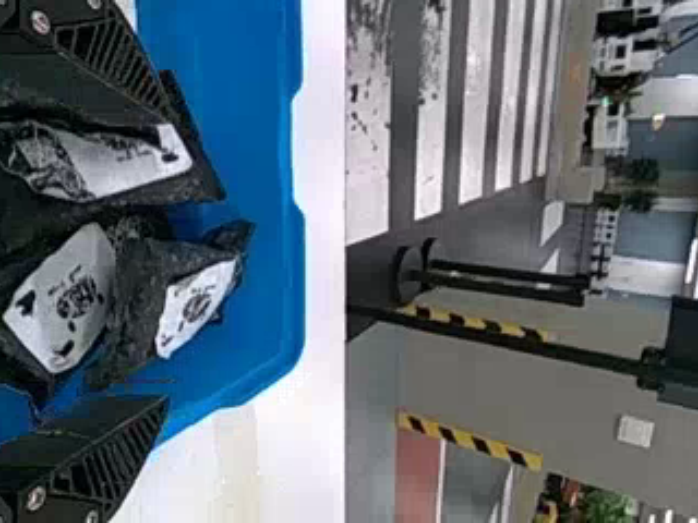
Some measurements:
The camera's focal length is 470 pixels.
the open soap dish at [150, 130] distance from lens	No open soap dish visible.
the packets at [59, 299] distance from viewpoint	0.23 m.
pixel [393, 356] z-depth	2.62 m.
